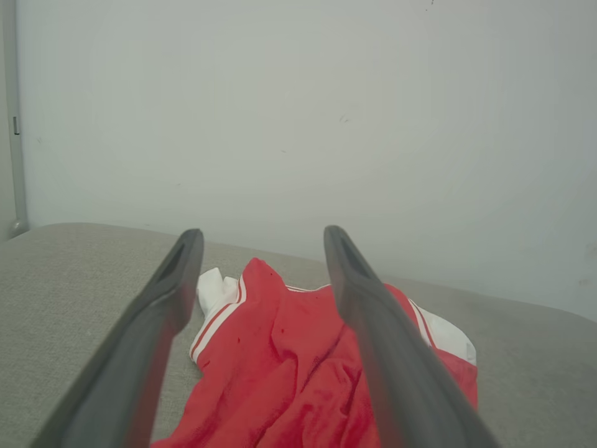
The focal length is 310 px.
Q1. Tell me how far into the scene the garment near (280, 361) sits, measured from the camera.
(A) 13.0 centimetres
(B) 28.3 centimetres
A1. (B)

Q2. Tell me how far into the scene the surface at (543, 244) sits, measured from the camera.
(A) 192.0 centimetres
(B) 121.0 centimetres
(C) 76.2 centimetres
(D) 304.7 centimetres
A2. (C)

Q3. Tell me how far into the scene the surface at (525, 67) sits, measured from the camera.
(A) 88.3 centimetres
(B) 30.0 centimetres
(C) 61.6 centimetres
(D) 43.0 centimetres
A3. (C)

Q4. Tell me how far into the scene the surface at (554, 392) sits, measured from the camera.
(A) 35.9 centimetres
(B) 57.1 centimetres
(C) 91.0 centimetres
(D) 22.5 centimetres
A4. (A)

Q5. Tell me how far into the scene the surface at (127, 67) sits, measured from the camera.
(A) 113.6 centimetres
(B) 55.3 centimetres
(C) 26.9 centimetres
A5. (B)

